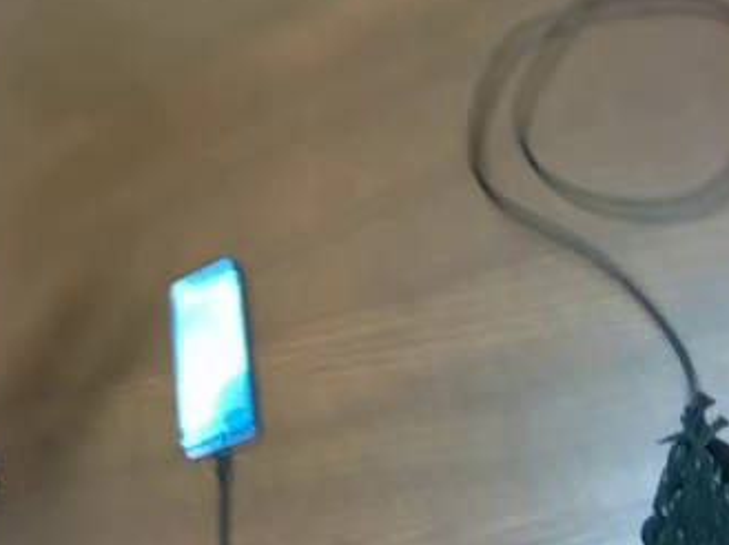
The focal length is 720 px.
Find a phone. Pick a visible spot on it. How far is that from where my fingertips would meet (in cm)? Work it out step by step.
Where the fingertips would meet: at (317, 466), depth ≈ 9.5 cm
Phone: at (216, 395), depth ≈ 59.9 cm
Ahead = object depth − fingertip depth = 59.9 − 9.5 = 50.4 cm
Right of the fingertips ≈ -8.6 cm
Down from the fingertips ≈ 12.6 cm
Distance = √(ahead² + right² + down²) = √(50.4² + (-8.6)² + 12.6²) = 52.7 cm
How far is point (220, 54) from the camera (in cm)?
82.1
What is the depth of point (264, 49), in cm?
78.3
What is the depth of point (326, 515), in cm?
51.1
